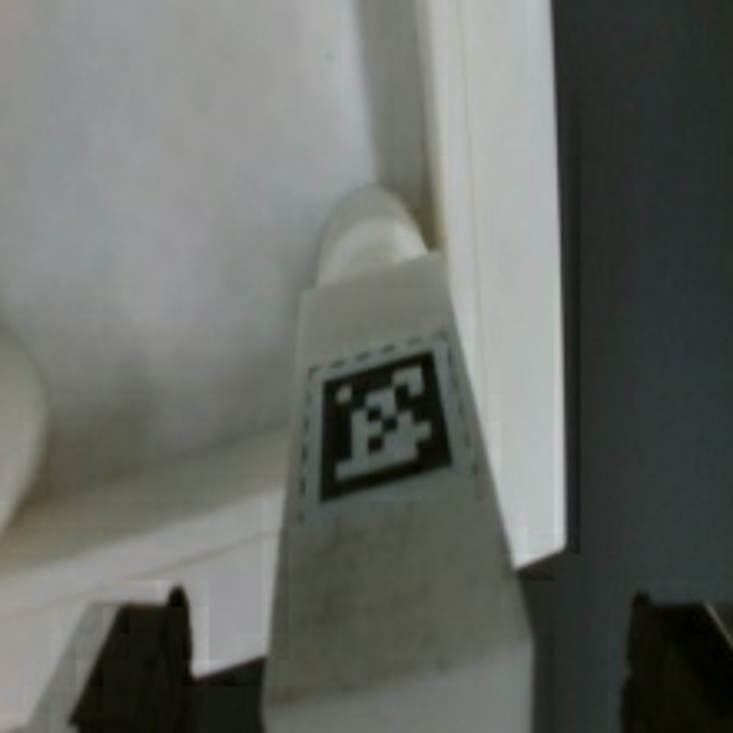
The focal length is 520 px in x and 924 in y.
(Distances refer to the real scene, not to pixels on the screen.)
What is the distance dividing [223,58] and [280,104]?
1.6cm

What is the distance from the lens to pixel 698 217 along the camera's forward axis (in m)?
0.162

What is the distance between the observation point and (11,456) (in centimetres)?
13.9

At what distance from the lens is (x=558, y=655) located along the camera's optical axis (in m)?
0.190

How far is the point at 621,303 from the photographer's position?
0.543ft

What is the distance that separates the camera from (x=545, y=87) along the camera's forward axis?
0.404 feet

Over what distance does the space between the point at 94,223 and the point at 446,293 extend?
0.102 m

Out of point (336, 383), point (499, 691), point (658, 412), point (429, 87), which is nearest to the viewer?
point (499, 691)

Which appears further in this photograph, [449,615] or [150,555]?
[150,555]

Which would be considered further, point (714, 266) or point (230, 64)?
point (714, 266)

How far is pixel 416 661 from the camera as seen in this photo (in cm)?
6.1

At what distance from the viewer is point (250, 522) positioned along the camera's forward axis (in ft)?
0.460

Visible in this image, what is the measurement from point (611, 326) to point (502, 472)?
5.4cm

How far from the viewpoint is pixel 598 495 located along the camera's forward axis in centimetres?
17.8

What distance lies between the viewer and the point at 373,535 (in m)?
0.073

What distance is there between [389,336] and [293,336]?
0.062 meters

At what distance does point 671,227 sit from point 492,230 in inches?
2.83

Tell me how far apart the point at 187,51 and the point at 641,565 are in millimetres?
175

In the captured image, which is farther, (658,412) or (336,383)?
(658,412)

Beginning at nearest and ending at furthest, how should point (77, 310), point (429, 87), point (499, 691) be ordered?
point (499, 691), point (429, 87), point (77, 310)

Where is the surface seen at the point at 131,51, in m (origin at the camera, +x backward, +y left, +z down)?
(-0.140, 0.062, -0.047)

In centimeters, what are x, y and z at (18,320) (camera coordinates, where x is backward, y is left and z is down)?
(-15.1, 9.9, -0.7)

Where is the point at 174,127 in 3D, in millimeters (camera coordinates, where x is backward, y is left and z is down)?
(-144, 52, -37)
